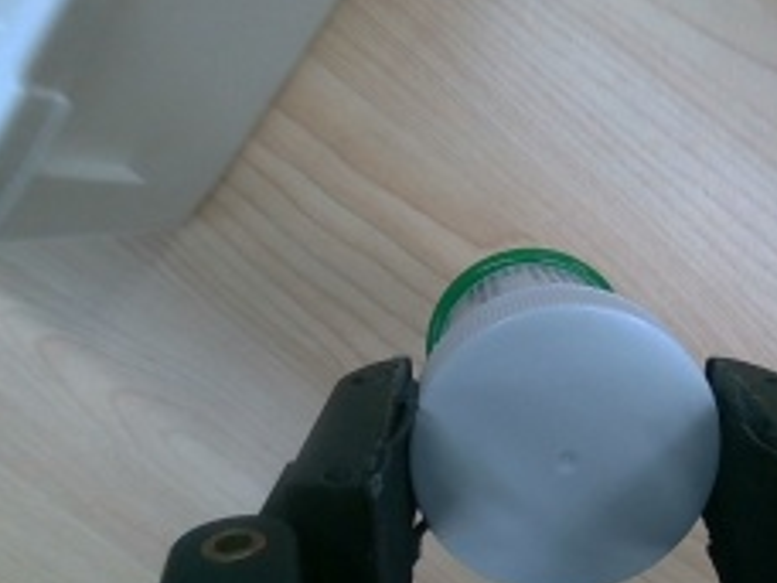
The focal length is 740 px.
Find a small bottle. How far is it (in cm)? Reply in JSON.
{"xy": [567, 434], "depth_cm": 8.8}
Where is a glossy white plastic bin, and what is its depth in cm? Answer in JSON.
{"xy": [22, 103], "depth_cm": 11.2}
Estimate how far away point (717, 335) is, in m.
0.241
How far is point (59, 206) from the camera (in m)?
0.154
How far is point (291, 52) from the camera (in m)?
0.214
